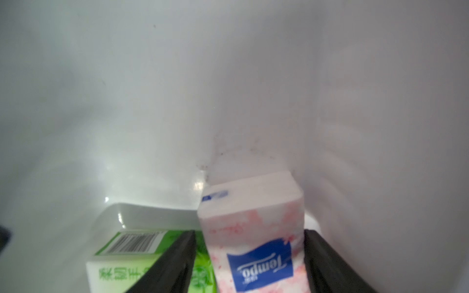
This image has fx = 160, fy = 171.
Q1. Relative to the green packet at x=127, y=254, is a leftward gripper move in the camera view a move toward or away from it?
A1. Toward

Q2. Which side of the green packet at x=127, y=254, left or right in the image, would need padding to protect it from a sideways knock against the pink packet at x=259, y=263?
A2. Right

